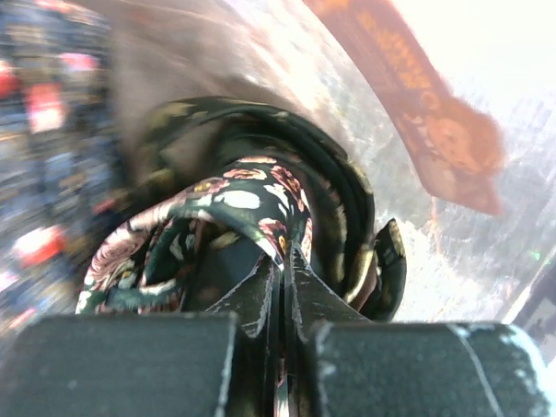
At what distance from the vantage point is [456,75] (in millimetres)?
232

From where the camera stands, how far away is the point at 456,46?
8.89 inches

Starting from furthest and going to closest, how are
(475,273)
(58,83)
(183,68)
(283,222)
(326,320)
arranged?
(475,273) → (183,68) → (58,83) → (283,222) → (326,320)

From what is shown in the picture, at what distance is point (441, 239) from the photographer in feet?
0.91

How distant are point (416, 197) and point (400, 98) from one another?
0.07 meters

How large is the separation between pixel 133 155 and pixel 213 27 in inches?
3.27

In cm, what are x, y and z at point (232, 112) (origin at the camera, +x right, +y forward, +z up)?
(-2.3, 18.6, 4.9)

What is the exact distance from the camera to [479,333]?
34mm

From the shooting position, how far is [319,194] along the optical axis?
0.20m

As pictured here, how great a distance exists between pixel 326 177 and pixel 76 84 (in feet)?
0.44

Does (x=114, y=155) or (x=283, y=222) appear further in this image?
(x=114, y=155)

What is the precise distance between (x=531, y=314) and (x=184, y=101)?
35.1 centimetres

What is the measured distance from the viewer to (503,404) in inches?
1.17

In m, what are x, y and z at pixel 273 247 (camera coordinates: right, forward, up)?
(-0.001, 0.121, -0.013)

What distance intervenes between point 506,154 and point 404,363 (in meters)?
0.28

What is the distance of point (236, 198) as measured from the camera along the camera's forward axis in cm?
13.3

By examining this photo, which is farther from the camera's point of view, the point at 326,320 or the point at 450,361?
the point at 326,320

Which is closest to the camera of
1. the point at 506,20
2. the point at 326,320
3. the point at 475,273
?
the point at 326,320

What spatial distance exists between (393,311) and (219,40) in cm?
19.6

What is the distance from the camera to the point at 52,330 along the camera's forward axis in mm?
36

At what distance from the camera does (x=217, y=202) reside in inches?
5.08

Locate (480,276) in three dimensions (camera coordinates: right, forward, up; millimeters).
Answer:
(171, 299, -58)

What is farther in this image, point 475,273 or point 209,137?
point 475,273
